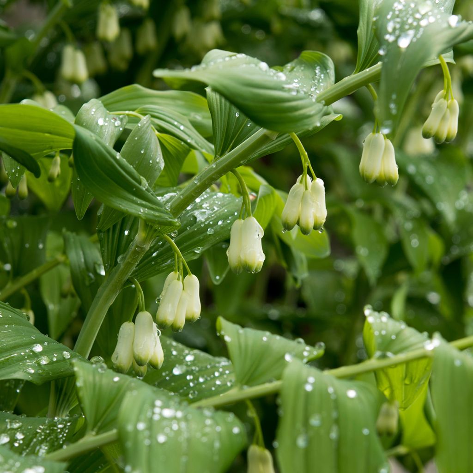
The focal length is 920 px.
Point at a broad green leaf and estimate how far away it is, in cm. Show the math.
Position in the image: (266, 86)
Edges: (156, 69), (324, 106)
Size in pixels = √((324 − 156)² + (106 − 69)²) = 172 px
Real size ≈ 5.4 cm
Depth = focal length × real size / size in pixels = 920 × 5.4 / 172 = 28.9 cm
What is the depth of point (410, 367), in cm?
32.2
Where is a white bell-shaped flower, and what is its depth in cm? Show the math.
Position in the image: (235, 247)
Edges: (234, 272), (237, 219)
Size in pixels = √((237 − 234)² + (272 − 219)²) = 53 px
Real size ≈ 1.9 cm
Depth = focal length × real size / size in pixels = 920 × 1.9 / 53 = 33.0 cm
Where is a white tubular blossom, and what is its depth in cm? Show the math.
Position in the image: (143, 338)
Edges: (142, 366), (144, 311)
Size in pixels = √((144 − 142)² + (366 − 311)²) = 55 px
Real size ≈ 2.0 cm
Depth = focal length × real size / size in pixels = 920 × 2.0 / 55 = 33.5 cm
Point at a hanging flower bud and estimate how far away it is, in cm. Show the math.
Position in the image: (251, 245)
Edges: (251, 216), (252, 272)
Size in pixels = √((252 − 251)² + (272 − 216)²) = 56 px
Real size ≈ 2.0 cm
Depth = focal length × real size / size in pixels = 920 × 2.0 / 56 = 32.9 cm
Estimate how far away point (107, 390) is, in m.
0.29
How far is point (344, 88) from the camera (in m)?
0.32
